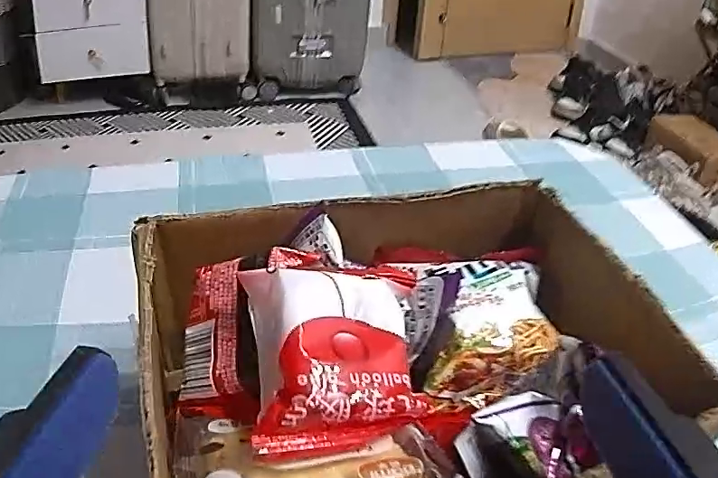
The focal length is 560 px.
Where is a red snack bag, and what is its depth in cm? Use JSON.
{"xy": [328, 329], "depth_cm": 20.5}
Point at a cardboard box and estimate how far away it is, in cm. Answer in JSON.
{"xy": [690, 137], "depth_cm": 172.0}
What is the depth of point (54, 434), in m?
0.078
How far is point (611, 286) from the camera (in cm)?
29.0
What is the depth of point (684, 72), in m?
2.264
